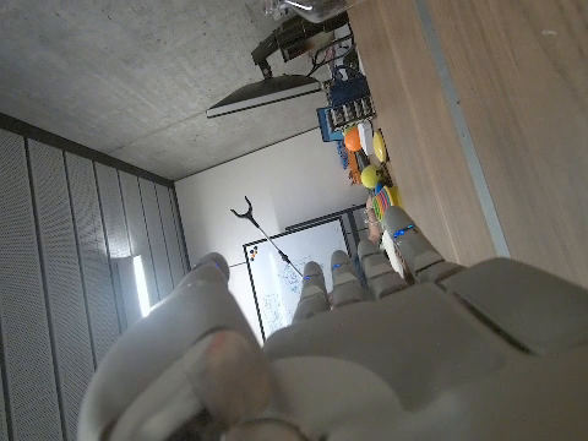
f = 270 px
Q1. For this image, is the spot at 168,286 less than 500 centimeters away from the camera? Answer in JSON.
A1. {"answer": true}

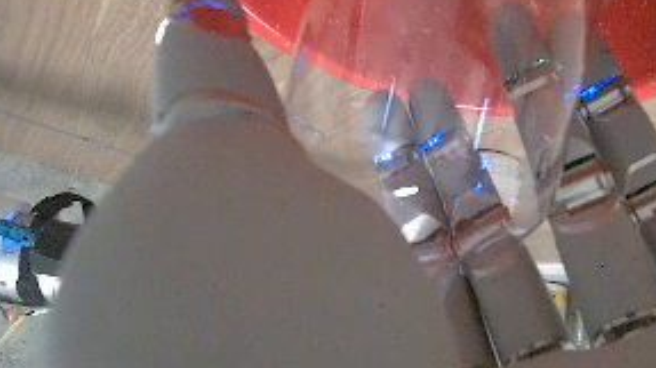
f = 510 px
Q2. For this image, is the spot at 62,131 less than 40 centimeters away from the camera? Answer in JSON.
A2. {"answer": false}

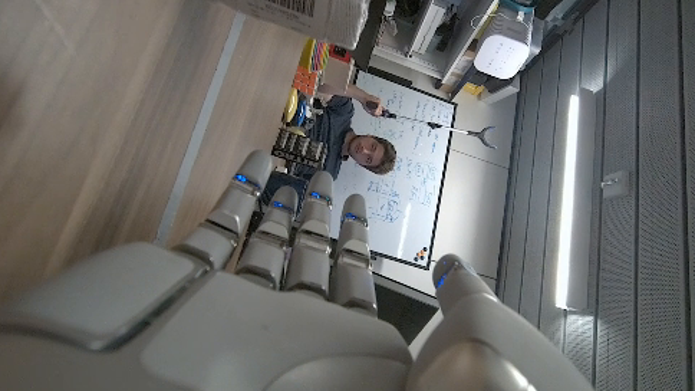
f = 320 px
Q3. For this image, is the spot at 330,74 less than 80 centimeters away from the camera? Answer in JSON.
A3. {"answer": false}

